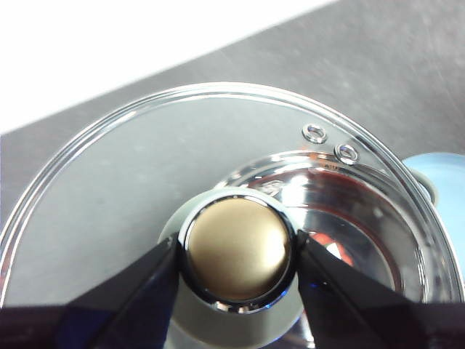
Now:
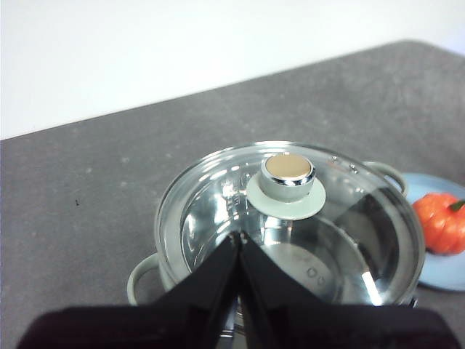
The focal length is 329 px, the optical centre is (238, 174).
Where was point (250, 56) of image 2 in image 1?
[258, 5]
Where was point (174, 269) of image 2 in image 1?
hidden
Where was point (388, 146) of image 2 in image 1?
[415, 112]
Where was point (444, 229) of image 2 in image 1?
out of view
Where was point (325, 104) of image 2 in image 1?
[345, 60]
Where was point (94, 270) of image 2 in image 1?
hidden
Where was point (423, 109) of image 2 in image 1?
[455, 60]
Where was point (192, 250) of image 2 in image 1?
hidden
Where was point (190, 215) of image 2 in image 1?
hidden
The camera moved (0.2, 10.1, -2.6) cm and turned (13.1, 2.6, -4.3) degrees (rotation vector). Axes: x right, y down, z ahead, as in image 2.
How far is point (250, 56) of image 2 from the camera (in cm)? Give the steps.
Match in image 1: (258, 5)
Lens distortion: small
Without the rotation = (258, 5) rotated by (-13.1, -2.6, 4.3) degrees = (251, 93)
Shift in y = 93 - 56 = 37 px
Pixels from centre = 93 - 174 = -81 px
Depth = (focal length * move down - pixels from centre * move ahead) / shift = (329 * 10.1 - (-81) * (-2.6)) / 37 = (3322.9 - 210.6) / 37 = 3112.3 / 37 = 84.1 cm
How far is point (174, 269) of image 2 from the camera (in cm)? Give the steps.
Match in image 1: hidden, so can't triangulate
Depth ≈ 27.0 cm
